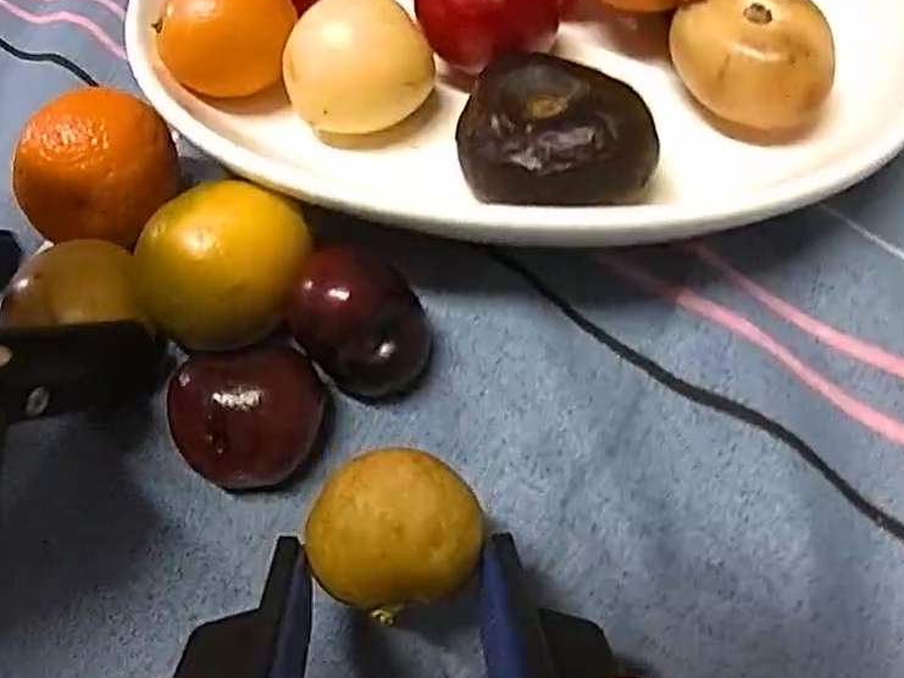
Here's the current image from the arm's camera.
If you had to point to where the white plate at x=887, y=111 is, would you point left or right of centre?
right
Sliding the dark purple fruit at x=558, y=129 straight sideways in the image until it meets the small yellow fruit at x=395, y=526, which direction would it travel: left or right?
left
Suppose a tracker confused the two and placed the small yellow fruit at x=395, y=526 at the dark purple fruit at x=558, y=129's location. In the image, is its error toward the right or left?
right
